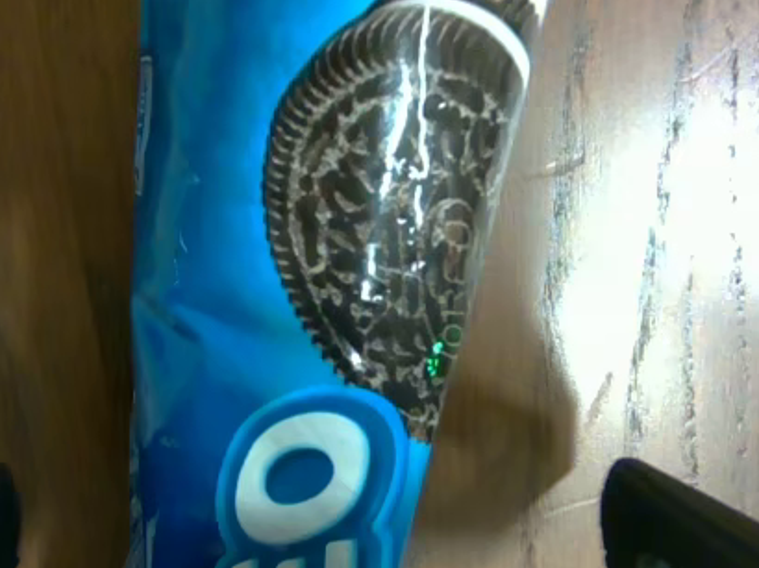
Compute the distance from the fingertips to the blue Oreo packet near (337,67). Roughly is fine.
I estimate 7 centimeters.
